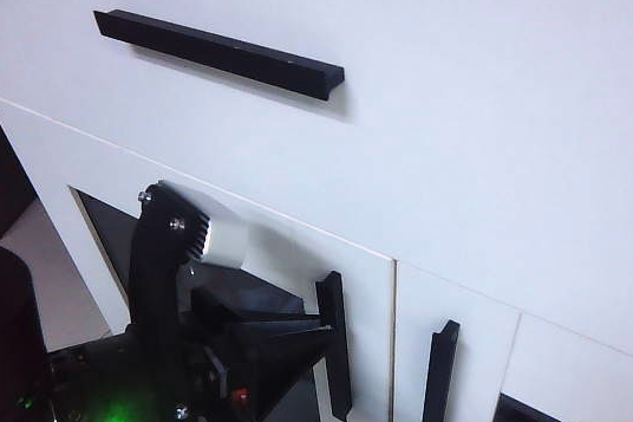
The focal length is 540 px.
Do you know how wide the horizontal black bar at (x=222, y=56) is? -> I'd estimate 15 mm.
Report the depth value at the horizontal black bar at (x=222, y=56). -> Roughly 243 mm from the viewpoint.
